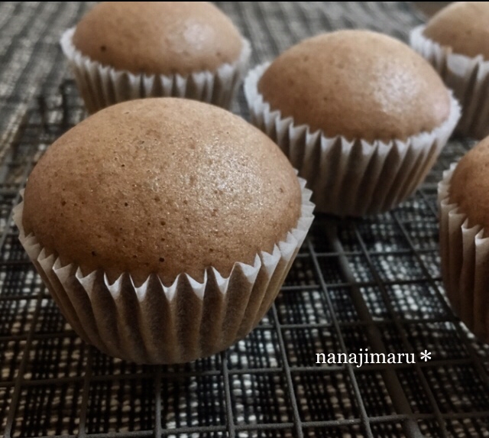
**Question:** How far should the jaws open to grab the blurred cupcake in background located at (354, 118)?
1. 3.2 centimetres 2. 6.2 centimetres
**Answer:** 2.

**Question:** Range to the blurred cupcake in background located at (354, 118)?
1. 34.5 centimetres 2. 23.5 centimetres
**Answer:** 2.

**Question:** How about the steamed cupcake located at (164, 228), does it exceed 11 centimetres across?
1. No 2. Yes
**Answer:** 1.

